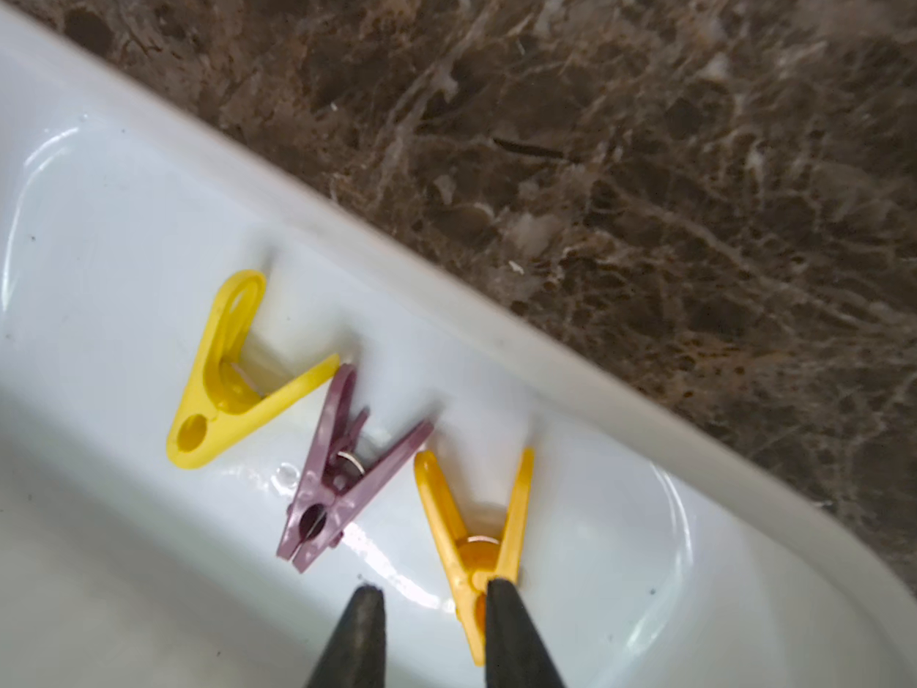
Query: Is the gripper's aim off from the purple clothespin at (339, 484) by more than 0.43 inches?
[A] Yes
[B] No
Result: [A]
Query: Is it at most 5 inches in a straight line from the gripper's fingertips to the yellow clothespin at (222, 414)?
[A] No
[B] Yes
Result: [B]
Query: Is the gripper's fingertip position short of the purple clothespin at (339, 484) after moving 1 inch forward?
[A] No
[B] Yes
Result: [B]
